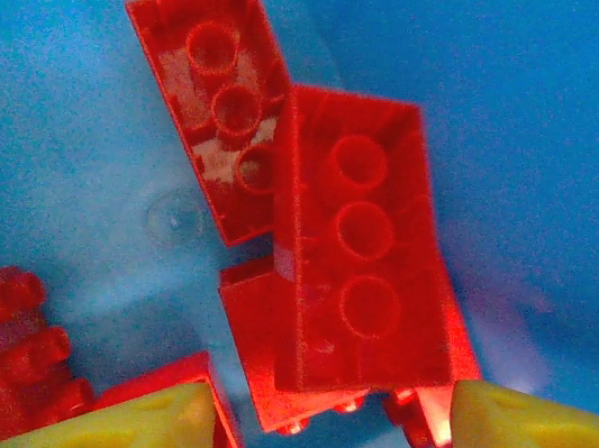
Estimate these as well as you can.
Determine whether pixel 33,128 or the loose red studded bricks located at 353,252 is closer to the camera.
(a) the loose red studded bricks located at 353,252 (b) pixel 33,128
(a)
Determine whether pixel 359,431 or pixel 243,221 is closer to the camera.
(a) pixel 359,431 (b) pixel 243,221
(b)
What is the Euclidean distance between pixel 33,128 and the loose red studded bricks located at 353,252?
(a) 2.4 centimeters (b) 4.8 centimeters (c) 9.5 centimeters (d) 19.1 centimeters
(c)
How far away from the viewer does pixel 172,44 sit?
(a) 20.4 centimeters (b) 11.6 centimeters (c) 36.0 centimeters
(b)
